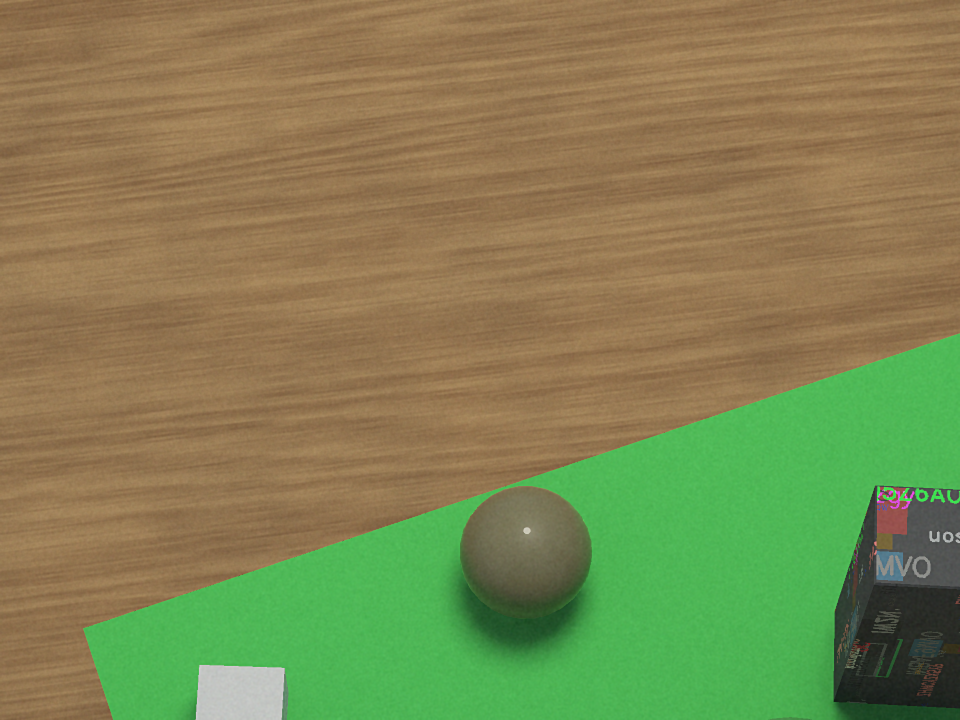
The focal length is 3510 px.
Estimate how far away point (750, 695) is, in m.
1.509
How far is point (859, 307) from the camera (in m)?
1.576
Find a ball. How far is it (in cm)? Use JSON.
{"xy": [525, 552], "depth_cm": 147.4}
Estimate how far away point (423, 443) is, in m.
1.551
